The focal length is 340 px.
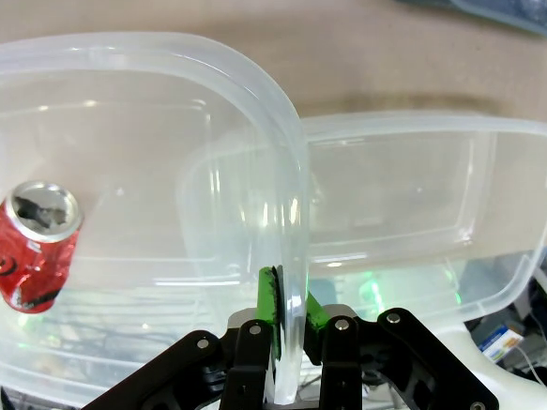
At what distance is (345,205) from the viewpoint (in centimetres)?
34.6

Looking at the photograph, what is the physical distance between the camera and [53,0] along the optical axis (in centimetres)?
22.8

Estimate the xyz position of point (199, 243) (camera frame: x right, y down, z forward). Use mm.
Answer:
(-77, 40, 345)

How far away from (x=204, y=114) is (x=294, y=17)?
115 millimetres

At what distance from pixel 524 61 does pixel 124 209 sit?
44.9 centimetres

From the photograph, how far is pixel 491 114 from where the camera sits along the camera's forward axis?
29.8cm

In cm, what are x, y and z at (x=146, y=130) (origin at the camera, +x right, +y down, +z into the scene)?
(-11.7, -6.9, 29.5)

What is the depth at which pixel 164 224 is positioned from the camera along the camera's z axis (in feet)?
1.100

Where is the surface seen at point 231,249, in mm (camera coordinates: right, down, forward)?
(-44, 45, 348)

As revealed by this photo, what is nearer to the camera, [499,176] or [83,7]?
[83,7]

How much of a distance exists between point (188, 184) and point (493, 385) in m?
0.437

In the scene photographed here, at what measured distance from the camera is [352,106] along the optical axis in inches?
11.63

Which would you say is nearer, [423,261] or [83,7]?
[83,7]

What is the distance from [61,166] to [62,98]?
7.2cm

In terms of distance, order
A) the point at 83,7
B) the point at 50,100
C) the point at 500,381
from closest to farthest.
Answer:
the point at 83,7 → the point at 50,100 → the point at 500,381

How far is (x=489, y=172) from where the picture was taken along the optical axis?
1.085 feet

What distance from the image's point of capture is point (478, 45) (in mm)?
263

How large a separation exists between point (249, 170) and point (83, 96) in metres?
0.175

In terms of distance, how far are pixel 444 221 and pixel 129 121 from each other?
352 mm

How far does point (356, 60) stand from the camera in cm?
27.5

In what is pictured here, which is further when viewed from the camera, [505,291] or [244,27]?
[505,291]

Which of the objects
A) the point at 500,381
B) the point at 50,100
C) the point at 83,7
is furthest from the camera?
the point at 500,381

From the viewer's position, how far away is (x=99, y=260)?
0.359m
